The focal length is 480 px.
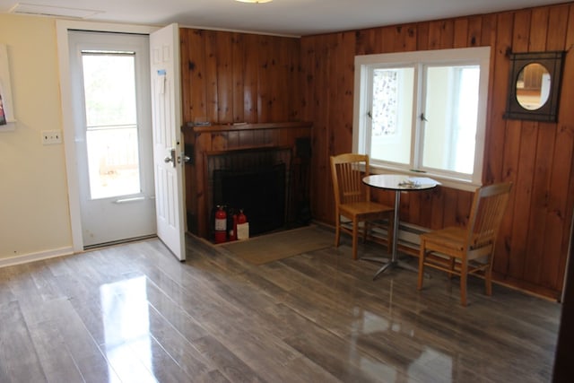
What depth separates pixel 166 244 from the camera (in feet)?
15.7

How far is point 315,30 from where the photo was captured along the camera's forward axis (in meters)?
4.97

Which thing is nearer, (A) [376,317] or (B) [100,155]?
(A) [376,317]

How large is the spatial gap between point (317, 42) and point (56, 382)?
13.8ft

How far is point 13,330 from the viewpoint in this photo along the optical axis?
3.15m

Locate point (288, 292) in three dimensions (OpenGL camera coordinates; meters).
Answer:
(0.01, -0.79, -3.77)

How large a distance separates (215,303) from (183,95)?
7.45 feet

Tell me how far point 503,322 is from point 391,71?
2739 millimetres

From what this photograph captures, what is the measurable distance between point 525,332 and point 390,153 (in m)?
2.46

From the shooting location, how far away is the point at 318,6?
3.57 m

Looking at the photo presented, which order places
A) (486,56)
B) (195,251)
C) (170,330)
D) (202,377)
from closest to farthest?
(202,377) → (170,330) → (486,56) → (195,251)

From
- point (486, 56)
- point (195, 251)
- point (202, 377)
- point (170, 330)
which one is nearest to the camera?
point (202, 377)

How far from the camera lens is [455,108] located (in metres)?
4.46

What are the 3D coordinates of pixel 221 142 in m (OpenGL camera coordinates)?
(-0.67, 0.51, -4.99)

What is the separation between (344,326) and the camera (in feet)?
10.6

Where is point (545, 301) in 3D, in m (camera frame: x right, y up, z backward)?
(1.95, -0.83, -3.63)

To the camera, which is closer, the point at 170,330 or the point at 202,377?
the point at 202,377

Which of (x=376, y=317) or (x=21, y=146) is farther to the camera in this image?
(x=21, y=146)

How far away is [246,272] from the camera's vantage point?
4176mm

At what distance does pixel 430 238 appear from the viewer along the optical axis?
12.2 feet

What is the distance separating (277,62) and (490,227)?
3.01 m

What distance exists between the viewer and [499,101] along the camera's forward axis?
12.5ft

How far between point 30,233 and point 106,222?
705 millimetres
